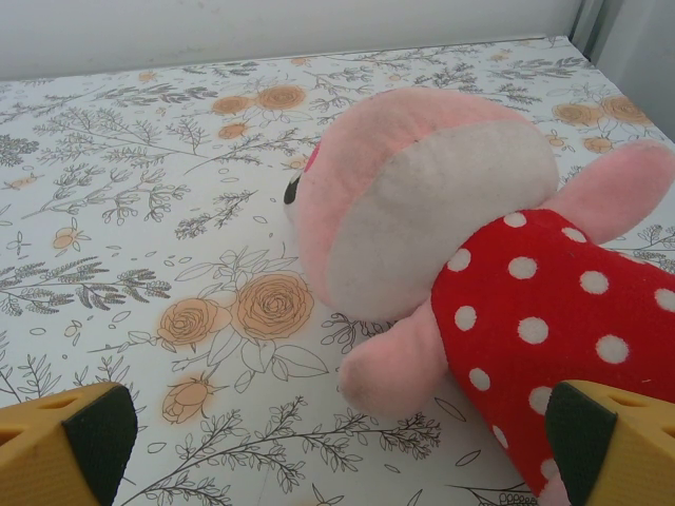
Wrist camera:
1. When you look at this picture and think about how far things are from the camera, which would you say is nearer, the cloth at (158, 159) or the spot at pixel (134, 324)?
the spot at pixel (134, 324)
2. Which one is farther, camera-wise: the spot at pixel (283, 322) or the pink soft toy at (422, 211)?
the spot at pixel (283, 322)
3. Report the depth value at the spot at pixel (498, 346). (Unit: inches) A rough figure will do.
5 inches
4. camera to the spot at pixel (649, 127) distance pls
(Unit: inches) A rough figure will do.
11 inches
